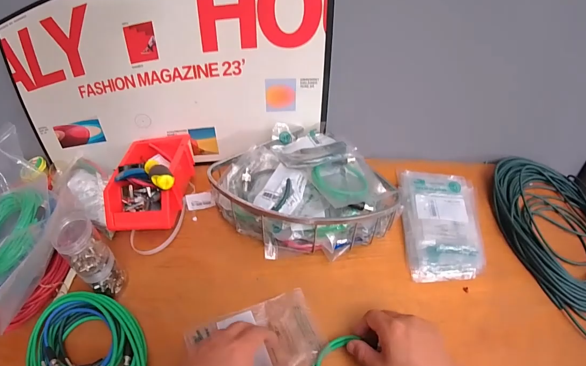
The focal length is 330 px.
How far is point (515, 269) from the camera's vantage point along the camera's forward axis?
0.471 meters

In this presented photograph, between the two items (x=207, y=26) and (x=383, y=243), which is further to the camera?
(x=383, y=243)

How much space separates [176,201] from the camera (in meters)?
0.510

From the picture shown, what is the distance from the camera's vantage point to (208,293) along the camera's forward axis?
0.448 metres

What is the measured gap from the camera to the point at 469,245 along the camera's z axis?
1.564ft

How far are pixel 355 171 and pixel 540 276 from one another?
38.9 centimetres

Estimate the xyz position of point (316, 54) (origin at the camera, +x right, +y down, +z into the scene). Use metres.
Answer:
(0.037, -0.207, 0.500)

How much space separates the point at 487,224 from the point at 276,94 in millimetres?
453

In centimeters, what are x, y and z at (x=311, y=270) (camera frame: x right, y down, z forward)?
(2.7, 13.0, 47.7)

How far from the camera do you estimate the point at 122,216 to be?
0.484m

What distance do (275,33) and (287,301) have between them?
1.300ft

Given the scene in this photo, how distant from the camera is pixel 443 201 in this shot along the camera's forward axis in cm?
54.1

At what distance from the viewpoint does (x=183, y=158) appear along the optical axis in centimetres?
55.0

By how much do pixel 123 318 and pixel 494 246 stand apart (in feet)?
2.031

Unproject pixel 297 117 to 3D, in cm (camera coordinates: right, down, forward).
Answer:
(0.7, -11.8, 58.5)

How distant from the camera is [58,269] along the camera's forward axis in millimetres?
425

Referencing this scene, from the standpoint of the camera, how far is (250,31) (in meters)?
0.467

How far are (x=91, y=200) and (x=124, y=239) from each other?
0.096 metres

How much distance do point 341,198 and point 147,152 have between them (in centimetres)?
38.3
